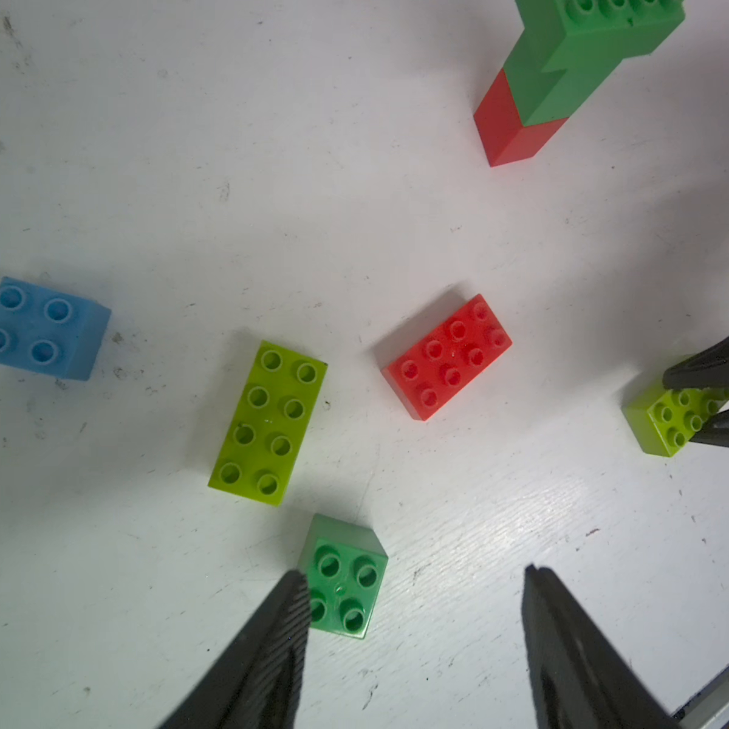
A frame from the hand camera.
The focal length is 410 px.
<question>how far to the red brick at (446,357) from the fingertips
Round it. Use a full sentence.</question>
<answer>The straight-line distance between the gripper tips and the red brick at (446,357) is 12 centimeters.</answer>
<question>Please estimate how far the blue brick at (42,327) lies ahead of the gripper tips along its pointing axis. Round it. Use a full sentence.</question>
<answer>Along the tool axis, the blue brick at (42,327) sits beyond the tool tip by 9 centimeters.</answer>
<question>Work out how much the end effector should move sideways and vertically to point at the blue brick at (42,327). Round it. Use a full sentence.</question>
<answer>In the wrist camera view, aligning the jaws with the blue brick at (42,327) takes a move of 15 centimeters to the left and 3 centimeters up.</answer>
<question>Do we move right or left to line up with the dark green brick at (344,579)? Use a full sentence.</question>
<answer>From the hand's current position, the dark green brick at (344,579) is to the left.</answer>
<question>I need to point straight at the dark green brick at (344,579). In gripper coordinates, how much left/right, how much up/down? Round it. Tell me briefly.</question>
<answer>Move 3 centimeters to the left and 6 centimeters down.</answer>
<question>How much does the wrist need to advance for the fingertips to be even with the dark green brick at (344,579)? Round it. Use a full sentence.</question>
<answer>The approach-axis offset between the TCP and the dark green brick at (344,579) is 5 centimeters.</answer>
